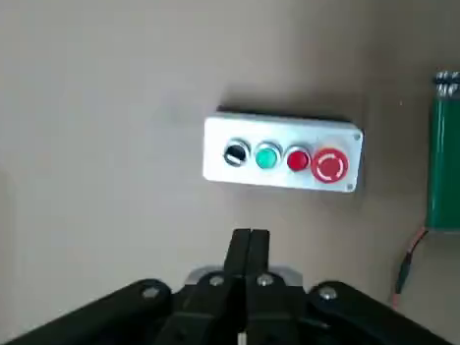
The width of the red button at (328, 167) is 1.4 inches.
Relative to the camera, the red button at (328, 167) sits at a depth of 15.6 inches.
